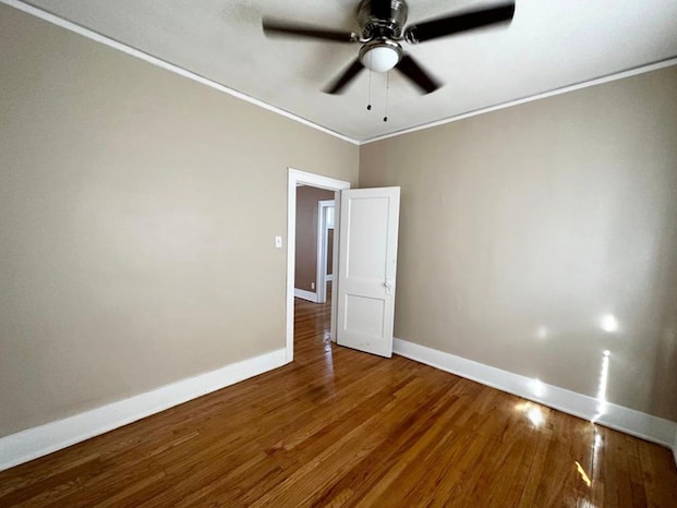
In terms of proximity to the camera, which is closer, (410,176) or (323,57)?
(323,57)

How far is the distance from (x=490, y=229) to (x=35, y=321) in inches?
138

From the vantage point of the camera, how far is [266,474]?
63.7 inches

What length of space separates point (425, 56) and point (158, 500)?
312 cm

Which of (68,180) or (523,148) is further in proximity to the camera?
(523,148)

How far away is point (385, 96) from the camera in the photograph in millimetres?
2451

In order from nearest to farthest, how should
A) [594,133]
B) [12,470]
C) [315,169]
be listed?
[12,470]
[594,133]
[315,169]

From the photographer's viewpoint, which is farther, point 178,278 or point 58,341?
point 178,278

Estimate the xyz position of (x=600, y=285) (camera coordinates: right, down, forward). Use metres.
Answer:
(2.04, 0.24, 2.12)

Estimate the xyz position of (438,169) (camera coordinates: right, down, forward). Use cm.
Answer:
(109, -92, 297)

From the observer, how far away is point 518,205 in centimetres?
248

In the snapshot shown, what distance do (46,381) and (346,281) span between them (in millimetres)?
2643

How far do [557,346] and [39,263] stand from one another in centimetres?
379

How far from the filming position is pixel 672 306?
1877 millimetres

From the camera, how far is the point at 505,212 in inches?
101

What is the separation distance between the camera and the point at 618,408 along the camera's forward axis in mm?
2065

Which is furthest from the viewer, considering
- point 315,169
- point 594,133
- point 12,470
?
point 315,169

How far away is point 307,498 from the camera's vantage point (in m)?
1.47

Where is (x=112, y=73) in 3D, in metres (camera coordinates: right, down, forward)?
(-1.53, -1.22, 1.87)

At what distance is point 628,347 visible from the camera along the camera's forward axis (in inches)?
79.7

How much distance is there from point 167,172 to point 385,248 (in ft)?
7.27

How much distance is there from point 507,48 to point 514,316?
2134mm

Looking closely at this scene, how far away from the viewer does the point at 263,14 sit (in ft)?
5.30
